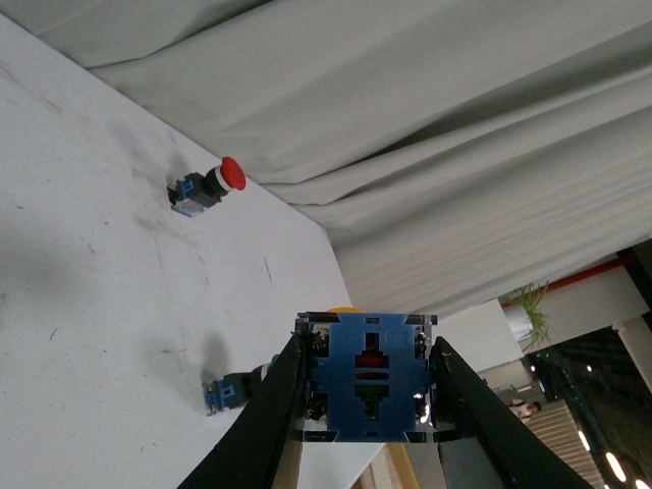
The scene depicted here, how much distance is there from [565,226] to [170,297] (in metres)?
1.191

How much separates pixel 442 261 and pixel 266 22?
0.927 metres

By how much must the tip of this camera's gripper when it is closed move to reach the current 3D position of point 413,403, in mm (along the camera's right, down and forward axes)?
(11, 14, -9)

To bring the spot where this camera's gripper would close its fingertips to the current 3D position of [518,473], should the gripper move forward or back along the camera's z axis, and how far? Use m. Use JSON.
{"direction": "back", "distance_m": 0.041}

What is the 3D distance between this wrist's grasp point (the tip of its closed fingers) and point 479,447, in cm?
3.8

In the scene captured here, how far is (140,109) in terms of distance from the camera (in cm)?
44.2

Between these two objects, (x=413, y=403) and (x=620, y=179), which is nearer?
(x=413, y=403)

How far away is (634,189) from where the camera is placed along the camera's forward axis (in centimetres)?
109.6

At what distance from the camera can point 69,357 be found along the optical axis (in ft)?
0.841

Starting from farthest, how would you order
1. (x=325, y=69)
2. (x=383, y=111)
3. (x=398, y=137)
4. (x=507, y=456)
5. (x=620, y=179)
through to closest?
1. (x=620, y=179)
2. (x=398, y=137)
3. (x=383, y=111)
4. (x=325, y=69)
5. (x=507, y=456)

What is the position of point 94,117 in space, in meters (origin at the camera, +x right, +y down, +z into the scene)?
(-0.212, -0.121, 0.368)

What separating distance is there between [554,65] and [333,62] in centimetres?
34.8

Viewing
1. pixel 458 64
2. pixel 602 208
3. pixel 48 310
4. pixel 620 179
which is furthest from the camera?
pixel 602 208

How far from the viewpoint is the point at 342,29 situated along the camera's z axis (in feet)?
1.275

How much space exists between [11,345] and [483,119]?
2.145ft

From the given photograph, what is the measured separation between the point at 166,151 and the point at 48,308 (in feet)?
0.828

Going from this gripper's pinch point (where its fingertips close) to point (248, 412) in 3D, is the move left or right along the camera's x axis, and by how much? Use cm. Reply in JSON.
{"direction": "left", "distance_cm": 2.3}

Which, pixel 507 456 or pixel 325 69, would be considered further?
pixel 325 69

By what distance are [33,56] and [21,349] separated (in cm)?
24.3

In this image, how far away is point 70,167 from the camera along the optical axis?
320 millimetres

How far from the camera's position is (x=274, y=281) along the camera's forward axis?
1.952 feet

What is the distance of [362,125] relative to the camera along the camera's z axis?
571 mm

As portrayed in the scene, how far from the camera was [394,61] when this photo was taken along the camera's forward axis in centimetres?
46.6

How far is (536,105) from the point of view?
0.622 m

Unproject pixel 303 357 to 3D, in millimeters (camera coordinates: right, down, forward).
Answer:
(-5, 22, 85)

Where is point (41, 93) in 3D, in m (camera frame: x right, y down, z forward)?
(-0.227, -0.125, 0.321)

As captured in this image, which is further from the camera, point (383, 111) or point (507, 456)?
point (383, 111)
